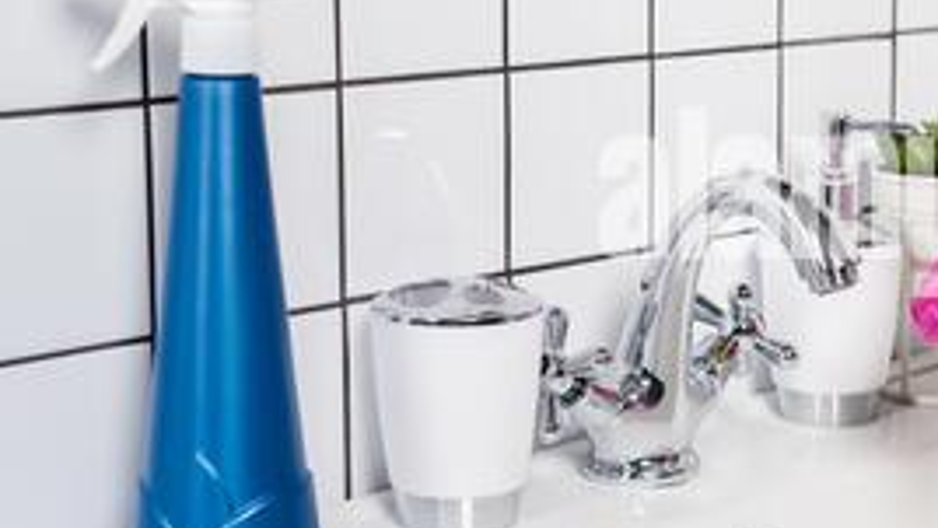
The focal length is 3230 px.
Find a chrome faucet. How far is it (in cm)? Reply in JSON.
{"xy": [684, 333], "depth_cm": 139.7}
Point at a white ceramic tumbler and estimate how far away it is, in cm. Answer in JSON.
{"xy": [456, 400], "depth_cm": 129.3}
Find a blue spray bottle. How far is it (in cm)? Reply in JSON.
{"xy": [215, 298], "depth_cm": 120.3}
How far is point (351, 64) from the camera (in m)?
1.322
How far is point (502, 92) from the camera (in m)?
1.384
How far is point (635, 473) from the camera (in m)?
1.405
